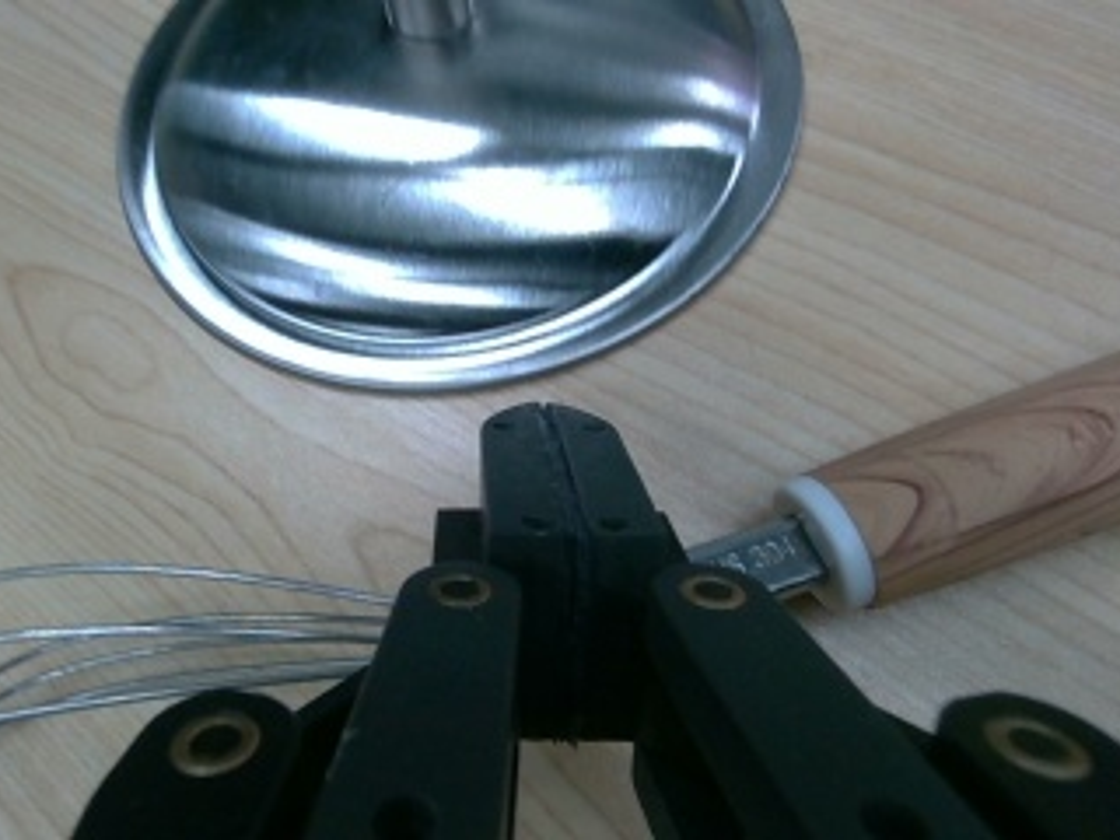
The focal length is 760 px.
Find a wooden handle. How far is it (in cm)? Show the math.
Location: (1090, 446)
Edges: (1013, 392), (1066, 537)
Span in the image = sqrt((1066 - 1013)^2 + (537 - 392)^2) = 154 px
Real span ≈ 2.2 cm
Distance from the camera = focal length * real span / span in the image = 760 * 2.2 / 154 = 10.9 cm
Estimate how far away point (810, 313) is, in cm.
13.7
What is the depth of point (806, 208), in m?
0.145
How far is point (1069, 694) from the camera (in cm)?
10.9
